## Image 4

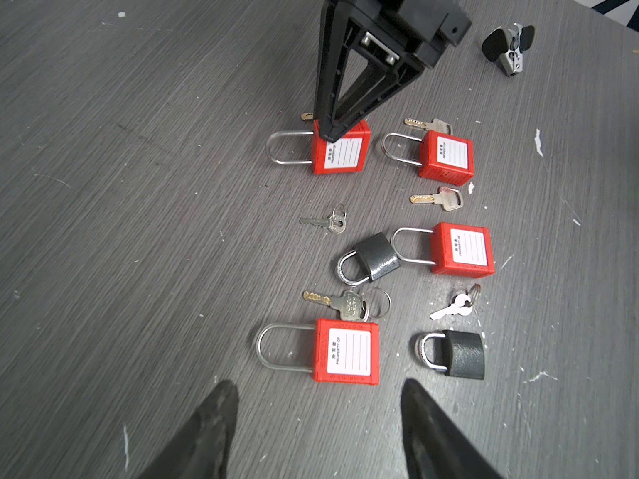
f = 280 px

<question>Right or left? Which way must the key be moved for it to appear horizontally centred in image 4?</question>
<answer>left</answer>
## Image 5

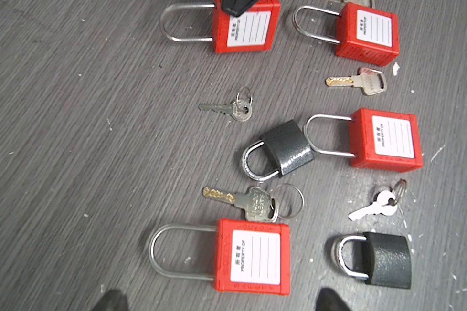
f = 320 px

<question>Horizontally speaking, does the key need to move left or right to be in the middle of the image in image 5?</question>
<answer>left</answer>
